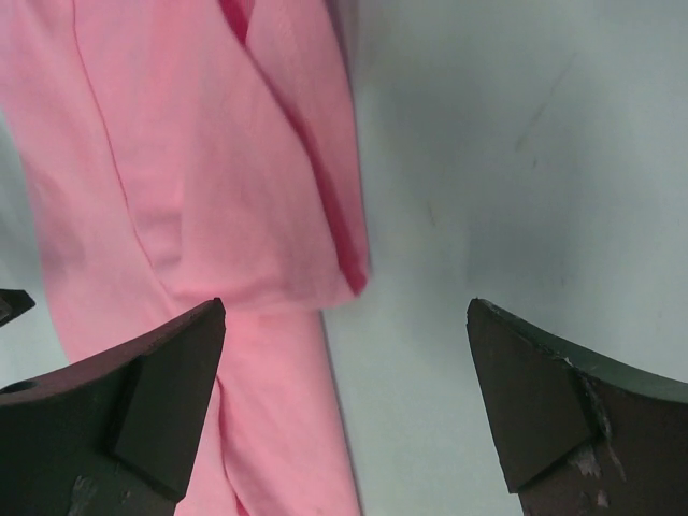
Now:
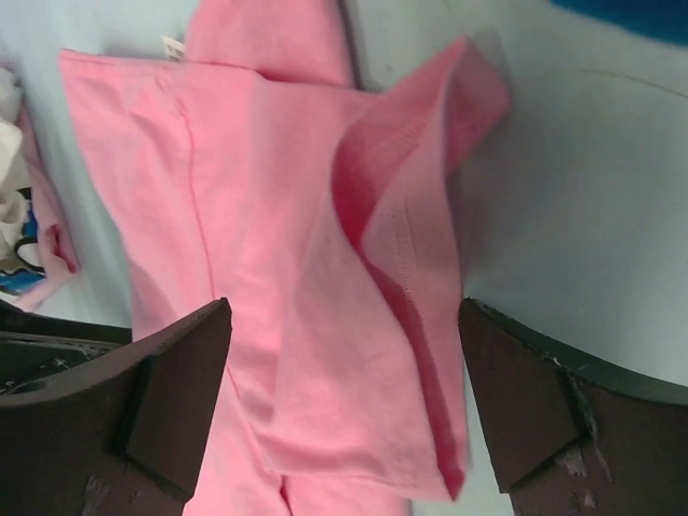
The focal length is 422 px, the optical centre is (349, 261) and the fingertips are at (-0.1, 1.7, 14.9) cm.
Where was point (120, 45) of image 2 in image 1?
out of view
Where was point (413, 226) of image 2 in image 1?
[290, 12]
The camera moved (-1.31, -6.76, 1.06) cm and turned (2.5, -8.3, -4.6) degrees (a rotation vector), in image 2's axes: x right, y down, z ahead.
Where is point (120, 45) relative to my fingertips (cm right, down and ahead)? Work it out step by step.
Match in image 1: out of view, so can't triangulate
Depth by eye ~ 25.2 cm
Right of the camera ~ -13.8 cm
Down from the camera ~ -13.1 cm
From the fingertips = (right, down, depth) - fingertips = (-13.8, -13.1, 25.2) - (-0.1, 1.7, 14.9) = (-13.7, -14.8, 10.3) cm
Between the fingers? no
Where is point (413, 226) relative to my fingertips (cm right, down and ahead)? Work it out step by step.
Match in image 1: (290, 12)
Lens distortion: small
With the camera's turn undone = (290, 12) rotated by (-2.5, 8.3, 4.6) degrees = (371, 36)
Disparity in y = 36 - 226 = -190 px
Pixels from centre = 36 - 261 = -225 px
Depth = (focal length * move down - pixels from centre * move ahead) / disparity = (422 * (-6.76) - (-225) * 1.06) / (-190) = (-2852.72 - (-238.5)) / (-190) = -2614.22 / (-190) = 13.8 cm
Right of the camera = (x - centre x) * depth / focal length = (413 - 349) * 13.8 / 422 = 2.1 cm
Down from the camera = (y - centre y) * depth / focal length = (226 - 261) * 13.8 / 422 = -1.1 cm
From the fingertips = (right, down, depth) - fingertips = (2.1, -1.1, 13.8) - (-0.1, 1.7, 14.9) = (2.2, -2.8, -1.1) cm
Between the fingers? no
